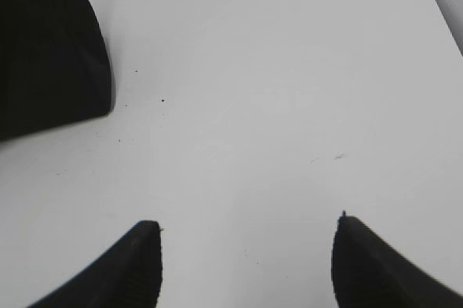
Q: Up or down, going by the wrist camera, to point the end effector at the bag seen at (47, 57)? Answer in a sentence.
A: To aim directly at the bag seen at (47, 57), the end effector must shift, in its own camera frame, up.
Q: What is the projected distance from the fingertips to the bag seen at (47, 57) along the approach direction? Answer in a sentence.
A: The axial distance from the jaws to the bag seen at (47, 57) is 30.0 centimetres.
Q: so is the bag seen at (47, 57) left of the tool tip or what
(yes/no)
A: Yes
